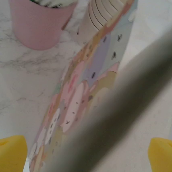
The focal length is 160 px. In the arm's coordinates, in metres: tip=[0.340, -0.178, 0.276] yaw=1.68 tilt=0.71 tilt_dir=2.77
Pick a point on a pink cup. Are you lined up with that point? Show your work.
Pink cup: pixel (38, 24)
Where the gripper would land if lowered straight down: (66, 134)
Offset right in the image ≈ -0.025 m
Offset up in the image ≈ 0.157 m
Image right, in the arm's axes = (cos(yaw), sin(yaw)) = (cos(1.68), sin(1.68)) = (-0.109, 0.994)
Image up, in the arm's axes = (-sin(yaw), cos(yaw)) = (-0.994, -0.109)
Move = offset right * image right + offset up * image up = -0.025 * (-0.109, 0.994) + 0.157 * (-0.994, -0.109) = (-0.153, -0.042) m
Target = tip + move = (0.340, -0.178) + (-0.153, -0.042) = (0.187, -0.220) m
Distance to move = sqrt((-0.153)^2 + (-0.042)^2) = 0.159 m
Lined up (within 0.02 m)? 0.159 >= 0.02, so no
